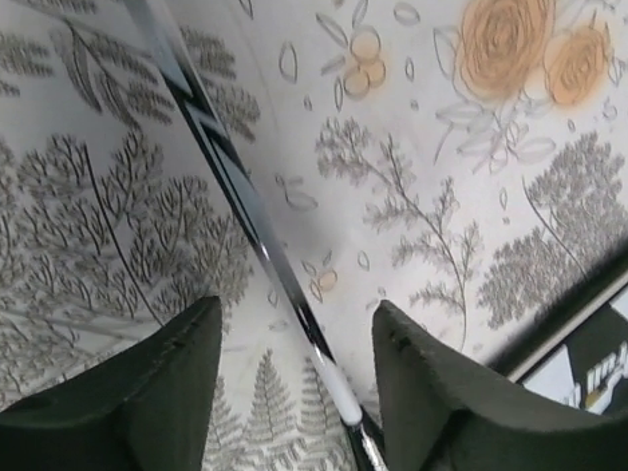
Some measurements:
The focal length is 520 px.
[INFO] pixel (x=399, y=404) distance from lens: 10.4 centimeters
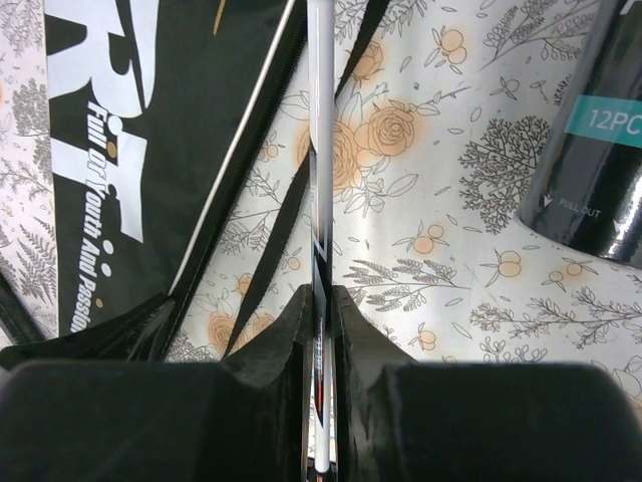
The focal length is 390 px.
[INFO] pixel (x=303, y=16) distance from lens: 20.6 centimeters
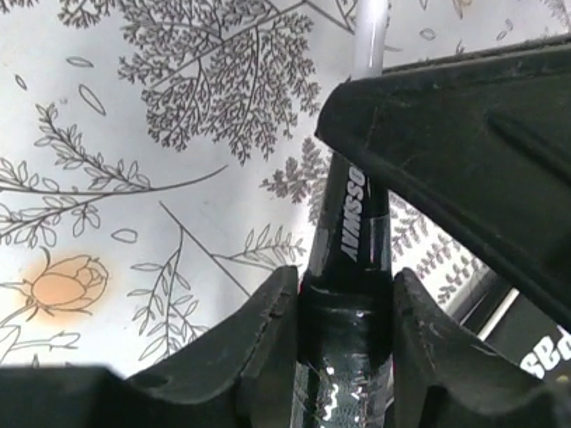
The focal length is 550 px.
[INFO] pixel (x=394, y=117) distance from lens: 11.0 centimeters
